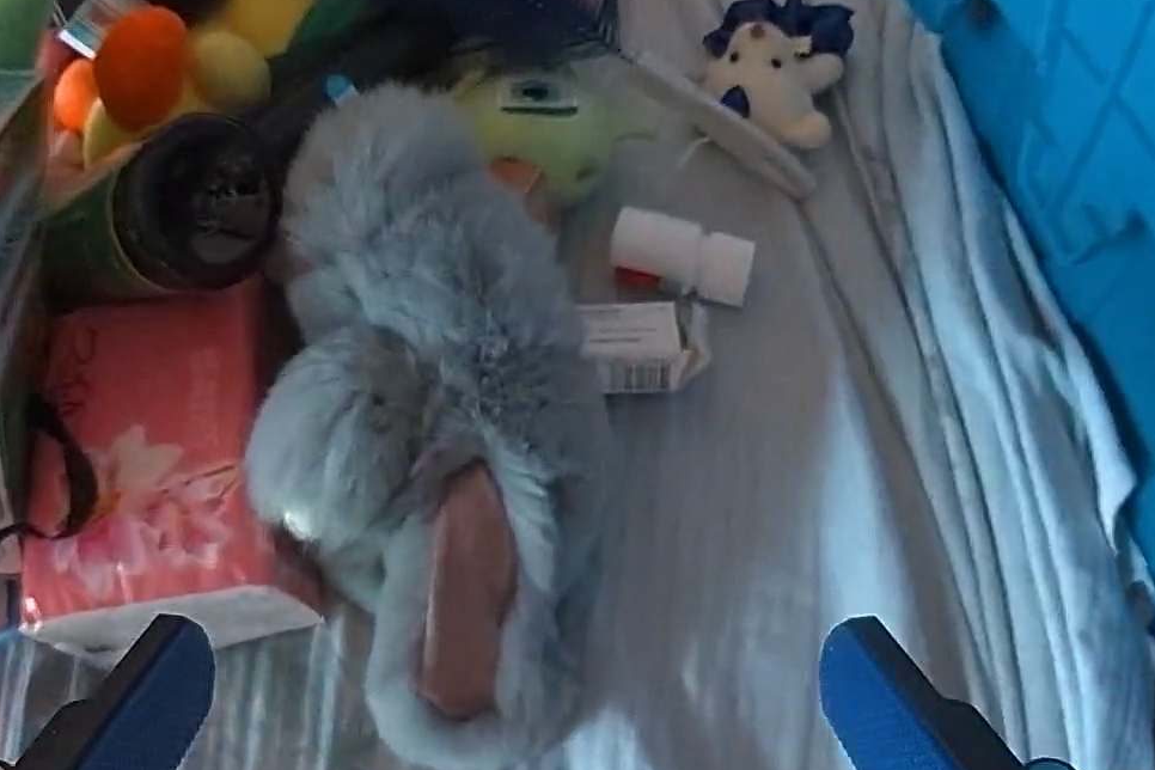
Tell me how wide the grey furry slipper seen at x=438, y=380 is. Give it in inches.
approximately 3.5 in
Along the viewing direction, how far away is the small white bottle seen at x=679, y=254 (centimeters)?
approximately 24.9 cm
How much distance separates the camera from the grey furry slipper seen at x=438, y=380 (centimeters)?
approximately 17.4 cm
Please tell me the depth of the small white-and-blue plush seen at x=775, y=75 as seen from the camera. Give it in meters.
approximately 0.269 m
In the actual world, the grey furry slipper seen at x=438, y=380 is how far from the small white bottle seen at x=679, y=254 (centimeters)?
approximately 11.6 cm
